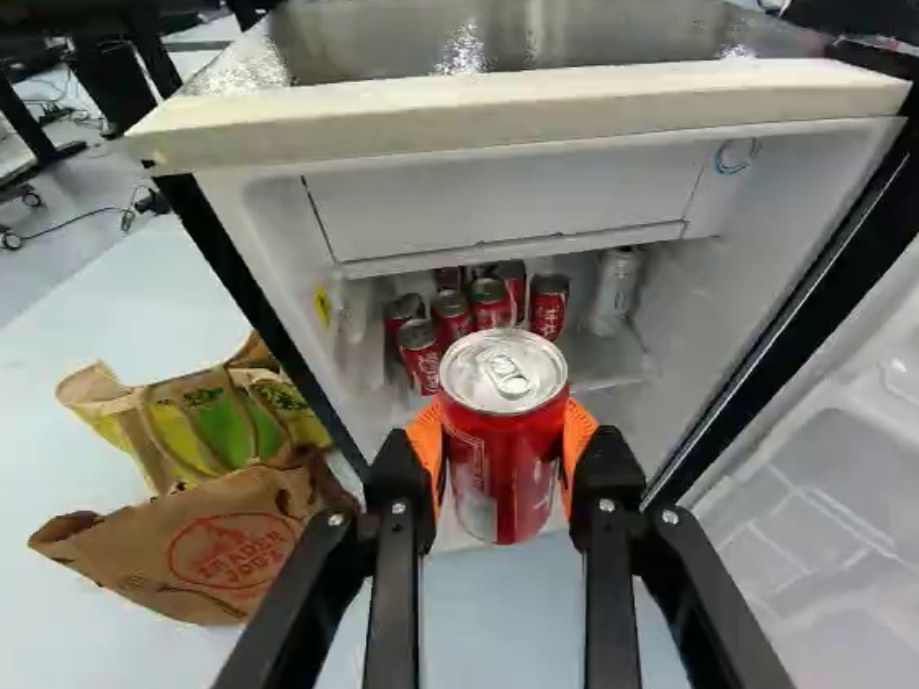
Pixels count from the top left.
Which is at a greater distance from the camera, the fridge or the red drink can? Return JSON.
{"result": "fridge"}
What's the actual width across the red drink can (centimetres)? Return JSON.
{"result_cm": 5.0}
